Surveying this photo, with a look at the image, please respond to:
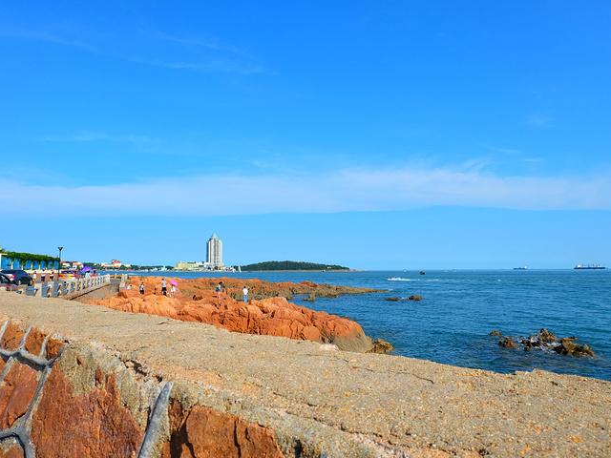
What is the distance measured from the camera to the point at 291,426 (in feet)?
7.34

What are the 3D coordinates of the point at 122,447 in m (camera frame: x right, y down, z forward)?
(-1.12, 1.34, 2.82)

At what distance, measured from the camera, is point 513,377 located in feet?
11.6

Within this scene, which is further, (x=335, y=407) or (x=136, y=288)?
(x=136, y=288)

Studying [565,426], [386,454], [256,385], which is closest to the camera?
[386,454]

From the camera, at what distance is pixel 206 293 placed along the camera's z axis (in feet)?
129

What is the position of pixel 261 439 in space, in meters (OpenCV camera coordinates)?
(-0.22, 1.02, 2.25)

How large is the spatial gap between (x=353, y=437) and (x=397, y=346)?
21.0 meters

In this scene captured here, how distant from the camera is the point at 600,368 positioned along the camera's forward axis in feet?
57.2

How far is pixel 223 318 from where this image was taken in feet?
62.8

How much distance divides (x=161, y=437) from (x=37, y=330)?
2296 millimetres

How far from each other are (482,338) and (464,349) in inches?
150

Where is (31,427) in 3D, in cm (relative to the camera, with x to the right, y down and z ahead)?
(-208, 151, 349)

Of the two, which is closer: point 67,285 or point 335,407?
point 335,407

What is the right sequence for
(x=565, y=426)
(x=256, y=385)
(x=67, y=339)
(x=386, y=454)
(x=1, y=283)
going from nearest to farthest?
(x=386, y=454) < (x=565, y=426) < (x=256, y=385) < (x=67, y=339) < (x=1, y=283)

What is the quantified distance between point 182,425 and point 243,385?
45cm

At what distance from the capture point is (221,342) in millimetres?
4410

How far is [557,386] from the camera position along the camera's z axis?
3320 millimetres

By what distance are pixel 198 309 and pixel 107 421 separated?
56.1 feet

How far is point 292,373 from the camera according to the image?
10.7 feet

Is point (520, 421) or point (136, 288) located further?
point (136, 288)

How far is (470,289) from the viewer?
75309 mm

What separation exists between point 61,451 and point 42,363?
3.05 feet
